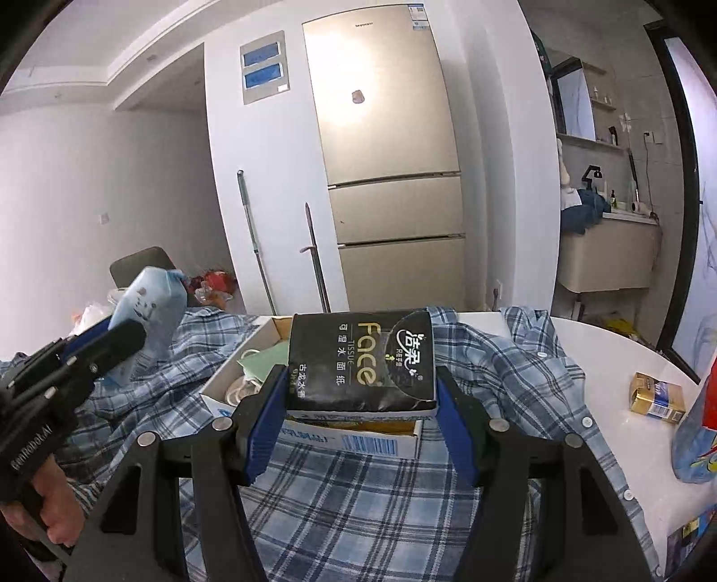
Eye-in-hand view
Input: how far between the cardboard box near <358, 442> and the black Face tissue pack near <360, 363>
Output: approximately 14 centimetres
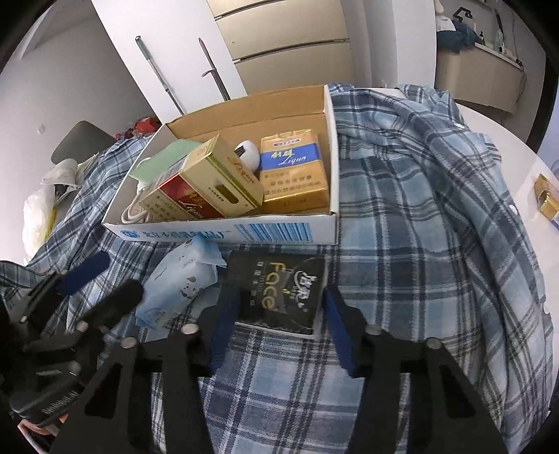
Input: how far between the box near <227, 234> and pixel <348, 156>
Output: approximately 13 centimetres
